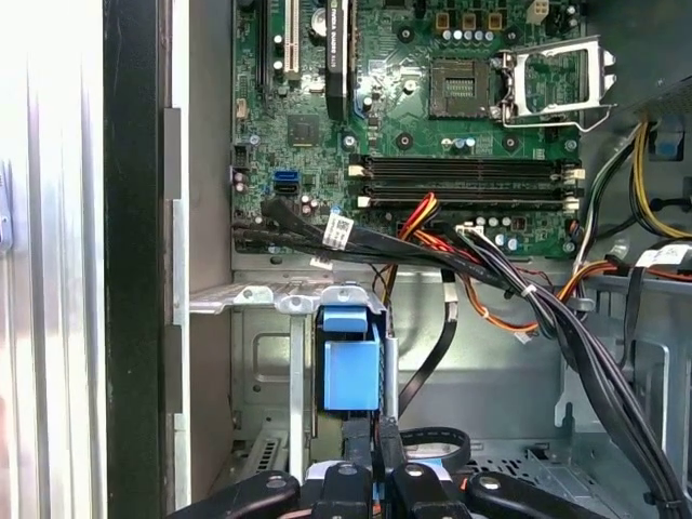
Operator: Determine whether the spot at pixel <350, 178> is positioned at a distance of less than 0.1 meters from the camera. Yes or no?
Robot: No
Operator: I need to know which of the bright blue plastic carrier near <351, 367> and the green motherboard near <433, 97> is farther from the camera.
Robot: The green motherboard, it's more distant.
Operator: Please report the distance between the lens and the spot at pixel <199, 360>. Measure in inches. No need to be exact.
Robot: Around 9 inches.
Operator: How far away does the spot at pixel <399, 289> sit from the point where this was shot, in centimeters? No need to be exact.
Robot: Looks like 32 centimeters.
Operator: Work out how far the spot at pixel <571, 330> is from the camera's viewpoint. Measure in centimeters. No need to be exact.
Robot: Roughly 23 centimeters from the viewpoint.
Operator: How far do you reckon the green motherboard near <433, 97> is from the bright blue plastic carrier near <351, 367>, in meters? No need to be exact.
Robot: Straight line: 0.21 meters.
